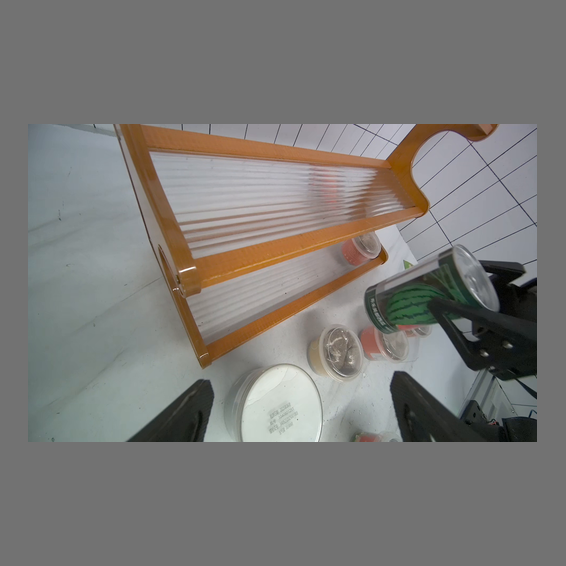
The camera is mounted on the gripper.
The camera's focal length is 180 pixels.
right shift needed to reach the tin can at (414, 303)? yes
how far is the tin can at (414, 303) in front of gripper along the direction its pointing 10.3 cm
